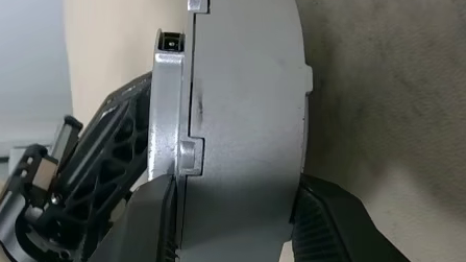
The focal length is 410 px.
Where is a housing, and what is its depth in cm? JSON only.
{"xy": [245, 121], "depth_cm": 8.4}
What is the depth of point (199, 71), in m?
0.09
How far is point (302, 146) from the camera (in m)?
0.09
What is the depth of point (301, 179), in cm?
8.8
